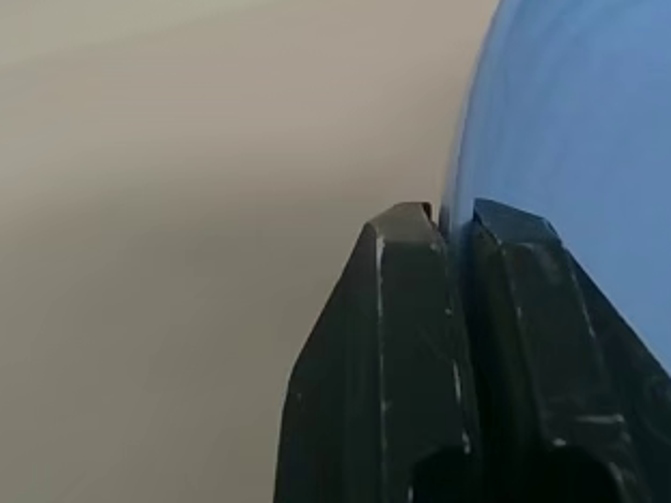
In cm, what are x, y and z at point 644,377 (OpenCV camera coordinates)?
(2.5, 1.0, 7.0)

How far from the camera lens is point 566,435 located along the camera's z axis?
6.4cm

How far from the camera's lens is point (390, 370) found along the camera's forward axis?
0.069m

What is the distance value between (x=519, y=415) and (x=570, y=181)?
69 mm

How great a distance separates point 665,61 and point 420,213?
0.252 ft

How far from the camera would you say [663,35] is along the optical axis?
142mm

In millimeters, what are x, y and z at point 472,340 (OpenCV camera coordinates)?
(13, 8, 79)

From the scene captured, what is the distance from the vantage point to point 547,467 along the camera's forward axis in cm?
6.5

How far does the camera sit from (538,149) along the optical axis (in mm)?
125

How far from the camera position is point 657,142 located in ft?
0.450

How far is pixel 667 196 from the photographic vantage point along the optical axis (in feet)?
0.445

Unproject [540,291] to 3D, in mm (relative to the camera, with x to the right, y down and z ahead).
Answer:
(18, 3, 75)

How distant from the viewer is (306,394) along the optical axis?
72 millimetres

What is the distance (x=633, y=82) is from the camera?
13.7 cm
